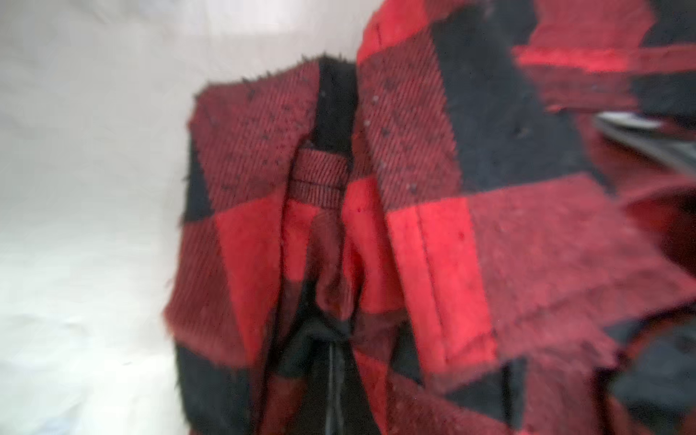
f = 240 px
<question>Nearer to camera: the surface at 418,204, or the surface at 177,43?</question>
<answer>The surface at 418,204.</answer>
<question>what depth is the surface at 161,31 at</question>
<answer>9.5 centimetres.</answer>
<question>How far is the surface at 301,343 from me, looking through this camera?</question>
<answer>8.0 centimetres.</answer>
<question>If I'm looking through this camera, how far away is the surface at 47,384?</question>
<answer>10.3 centimetres.</answer>
